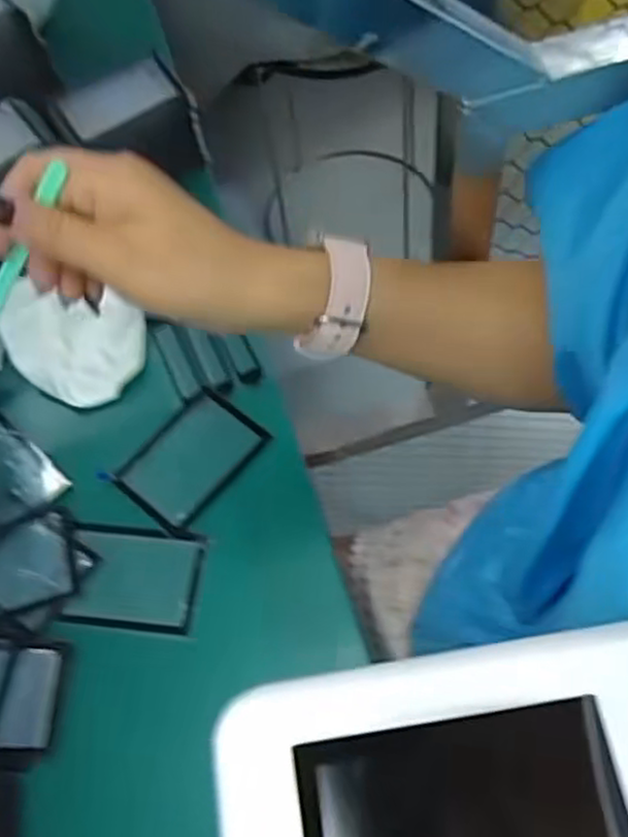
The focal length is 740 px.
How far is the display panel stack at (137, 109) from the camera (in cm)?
52.4
